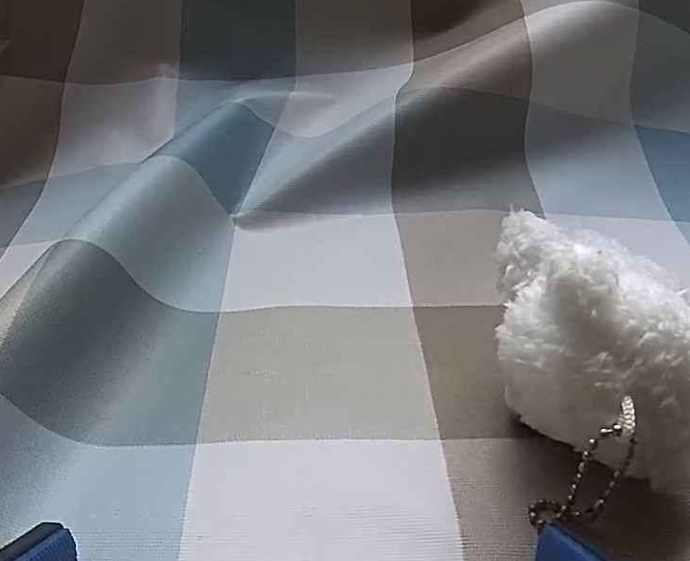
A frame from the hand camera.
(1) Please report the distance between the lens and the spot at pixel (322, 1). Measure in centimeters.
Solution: ~36.4 cm
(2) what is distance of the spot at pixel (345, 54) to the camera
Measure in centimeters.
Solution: ~36.6 cm
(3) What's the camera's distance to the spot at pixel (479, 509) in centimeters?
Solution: ~15.4 cm
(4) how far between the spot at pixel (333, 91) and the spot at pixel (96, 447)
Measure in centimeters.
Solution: ~22.5 cm
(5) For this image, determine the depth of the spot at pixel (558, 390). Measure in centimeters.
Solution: ~14.4 cm
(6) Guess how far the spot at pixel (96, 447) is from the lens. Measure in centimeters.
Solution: ~16.6 cm
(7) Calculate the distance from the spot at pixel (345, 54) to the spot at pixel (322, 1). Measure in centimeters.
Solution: ~3.3 cm
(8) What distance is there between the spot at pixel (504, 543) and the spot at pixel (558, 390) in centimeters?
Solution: ~3.6 cm
